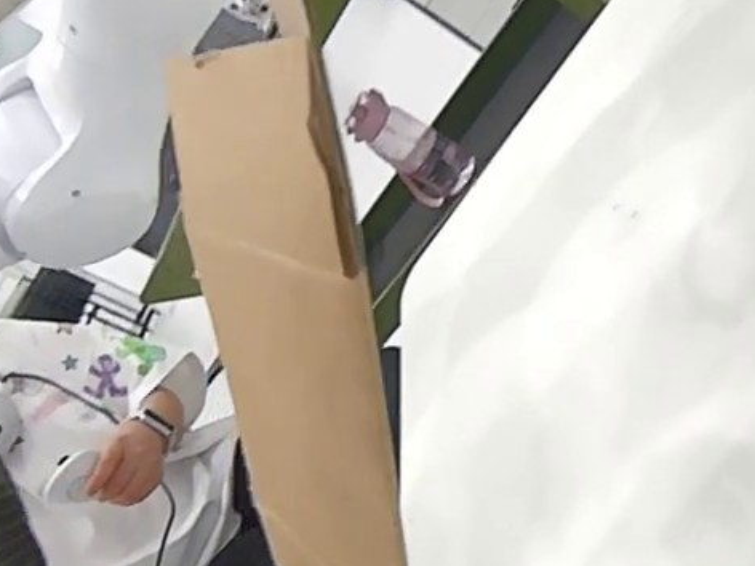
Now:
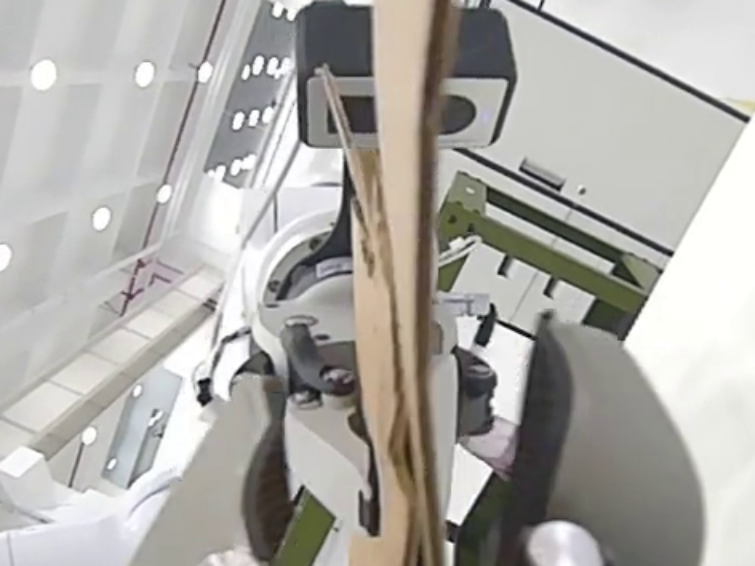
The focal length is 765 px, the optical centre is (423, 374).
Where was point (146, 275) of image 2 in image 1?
out of view
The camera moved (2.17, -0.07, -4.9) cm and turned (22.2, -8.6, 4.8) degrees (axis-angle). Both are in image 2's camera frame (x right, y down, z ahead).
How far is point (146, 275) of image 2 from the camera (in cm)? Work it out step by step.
In image 1: out of view, so can't triangulate
Depth ≈ 762.8 cm
